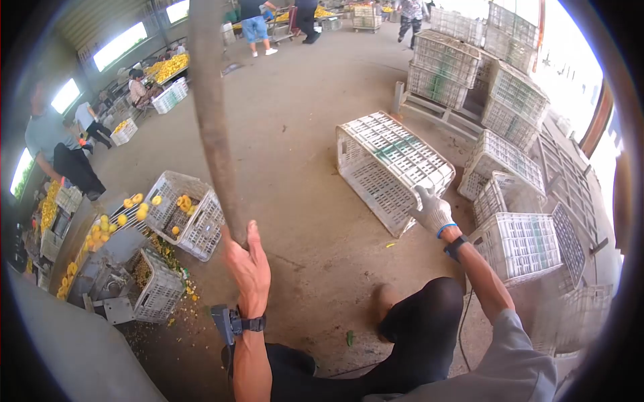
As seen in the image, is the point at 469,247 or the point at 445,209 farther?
the point at 445,209

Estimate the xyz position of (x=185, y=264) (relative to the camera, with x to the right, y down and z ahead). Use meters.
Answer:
(-0.767, 0.366, 1.006)

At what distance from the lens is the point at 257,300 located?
0.299m

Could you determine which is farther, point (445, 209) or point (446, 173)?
point (446, 173)

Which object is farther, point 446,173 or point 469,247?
point 446,173

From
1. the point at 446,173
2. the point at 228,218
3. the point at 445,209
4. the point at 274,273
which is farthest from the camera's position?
the point at 274,273

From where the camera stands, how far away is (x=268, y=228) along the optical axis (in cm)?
107.5

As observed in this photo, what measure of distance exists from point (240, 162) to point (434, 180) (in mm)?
1218

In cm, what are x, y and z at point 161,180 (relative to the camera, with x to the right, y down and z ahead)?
(-99.9, -14.7, 106.9)

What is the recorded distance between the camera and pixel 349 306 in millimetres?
789

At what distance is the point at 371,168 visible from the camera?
1.164 metres

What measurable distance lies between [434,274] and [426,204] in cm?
50.0

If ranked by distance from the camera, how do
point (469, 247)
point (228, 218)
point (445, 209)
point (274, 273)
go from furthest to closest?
point (274, 273)
point (445, 209)
point (469, 247)
point (228, 218)

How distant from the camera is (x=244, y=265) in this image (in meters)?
0.290

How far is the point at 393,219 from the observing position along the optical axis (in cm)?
99.0

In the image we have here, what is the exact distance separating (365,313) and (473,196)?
965 millimetres

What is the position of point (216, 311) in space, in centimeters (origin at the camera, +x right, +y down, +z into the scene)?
(-15.9, 17.5, 27.0)

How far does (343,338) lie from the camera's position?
71.9 cm

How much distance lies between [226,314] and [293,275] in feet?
2.162

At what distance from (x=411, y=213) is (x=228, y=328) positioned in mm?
535

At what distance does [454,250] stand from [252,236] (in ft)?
1.467

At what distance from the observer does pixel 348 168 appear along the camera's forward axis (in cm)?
115.8

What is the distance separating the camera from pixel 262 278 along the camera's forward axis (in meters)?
0.305
